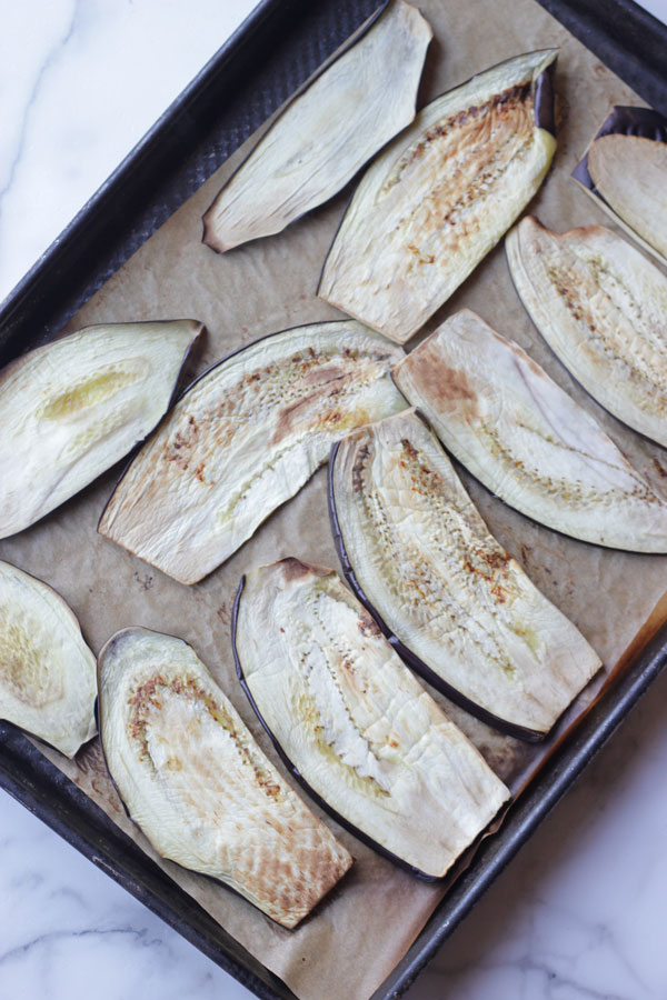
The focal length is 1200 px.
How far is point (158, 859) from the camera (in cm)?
52.5
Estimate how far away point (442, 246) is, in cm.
53.4
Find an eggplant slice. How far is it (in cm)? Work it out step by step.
Pixel: (449, 581)
Edges: (345, 439), (551, 726)
Size in pixels = √((551 − 345)² + (726 − 439)²) = 353 px
Actual size ≈ 15.5 cm
Distance from the camera = focal length × actual size / size in pixels = 1200 × 15.5 / 353 = 52.7 cm
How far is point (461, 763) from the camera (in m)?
0.510
